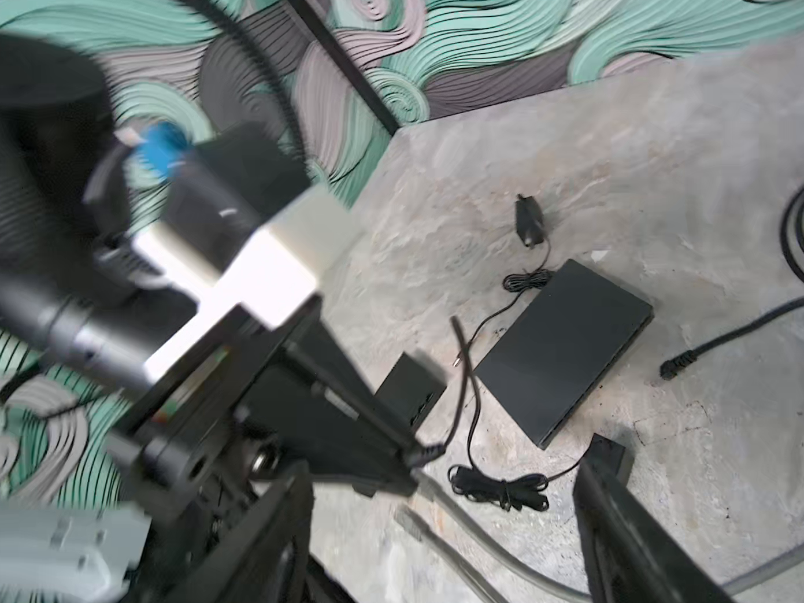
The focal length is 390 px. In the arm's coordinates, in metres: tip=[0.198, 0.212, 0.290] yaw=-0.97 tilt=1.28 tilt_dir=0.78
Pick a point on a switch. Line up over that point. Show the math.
Switch: at (562, 350)
Spot straight below the gripper: (650, 593)
Gap right in the picture: about -0.013 m
Gap up in the picture: about 0.172 m
Picture right, in the arm's axes = (cos(yaw), sin(yaw)) = (cos(-0.97), sin(-0.97)) = (0.565, -0.825)
Picture up, in the arm's axes = (-sin(yaw), cos(yaw)) = (0.825, 0.565)
Move = gap right * picture right + gap up * picture up = -0.013 * (0.565, -0.825) + 0.172 * (0.825, 0.565) = (0.135, 0.108) m
New position = tip + move = (0.198, 0.212) + (0.135, 0.108) = (0.333, 0.320) m
Distance to move = sqrt(0.135^2 + 0.108^2) = 0.173 m
Lined up to begin with (within 0.02 m)? 0.173 >= 0.02, so no
